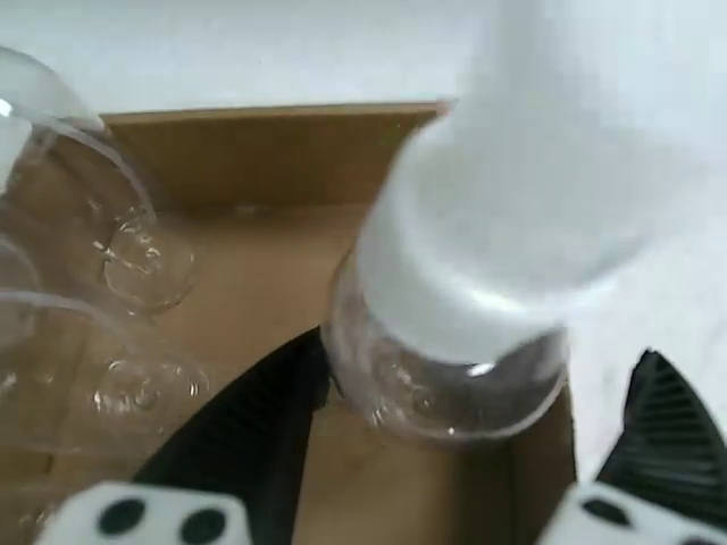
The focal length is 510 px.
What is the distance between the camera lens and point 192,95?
243 millimetres

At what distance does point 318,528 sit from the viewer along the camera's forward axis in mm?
168

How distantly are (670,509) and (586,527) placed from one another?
0.051 feet

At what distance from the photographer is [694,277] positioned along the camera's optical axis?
18.4 cm

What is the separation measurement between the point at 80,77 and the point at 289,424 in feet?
0.77

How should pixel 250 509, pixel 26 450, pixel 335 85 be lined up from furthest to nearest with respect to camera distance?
pixel 335 85 > pixel 26 450 > pixel 250 509

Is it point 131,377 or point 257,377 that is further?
point 131,377

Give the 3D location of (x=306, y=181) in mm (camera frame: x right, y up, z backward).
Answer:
(-25, 34, -188)

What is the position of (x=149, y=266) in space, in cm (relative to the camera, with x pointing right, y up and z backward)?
(-8.6, 0.3, -19.9)

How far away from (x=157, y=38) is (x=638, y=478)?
0.28 metres

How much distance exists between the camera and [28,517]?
16.0 cm

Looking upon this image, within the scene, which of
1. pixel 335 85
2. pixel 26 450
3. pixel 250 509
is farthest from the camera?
pixel 335 85

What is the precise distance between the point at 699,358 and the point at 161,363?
18.6 centimetres

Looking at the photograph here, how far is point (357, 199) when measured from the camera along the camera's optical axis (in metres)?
0.20

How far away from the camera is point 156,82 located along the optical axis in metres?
0.25

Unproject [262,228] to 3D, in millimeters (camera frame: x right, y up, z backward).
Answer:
(-44, 18, -204)

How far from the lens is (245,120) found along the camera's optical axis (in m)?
0.16

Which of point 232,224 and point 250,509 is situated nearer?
point 250,509

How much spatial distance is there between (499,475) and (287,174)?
0.13 m

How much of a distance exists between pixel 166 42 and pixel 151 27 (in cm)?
1.4

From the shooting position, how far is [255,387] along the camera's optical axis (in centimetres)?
10.6

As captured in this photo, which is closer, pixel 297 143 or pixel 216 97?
pixel 297 143

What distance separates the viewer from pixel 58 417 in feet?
0.57
